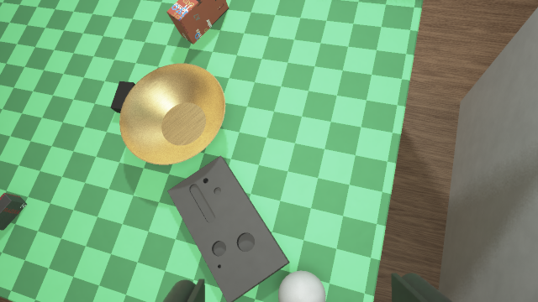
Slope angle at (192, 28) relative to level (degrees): 90 deg
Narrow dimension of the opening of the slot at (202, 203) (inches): 0.5 inches
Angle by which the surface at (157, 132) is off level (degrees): 38 deg
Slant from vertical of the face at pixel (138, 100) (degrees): 40 deg
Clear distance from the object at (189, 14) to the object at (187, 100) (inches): 2.7 inches
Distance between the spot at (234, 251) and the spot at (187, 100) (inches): 9.8 inches
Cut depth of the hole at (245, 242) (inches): 0.4 inches
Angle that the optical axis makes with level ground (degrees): 69 deg
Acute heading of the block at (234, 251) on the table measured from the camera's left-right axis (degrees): 57 deg
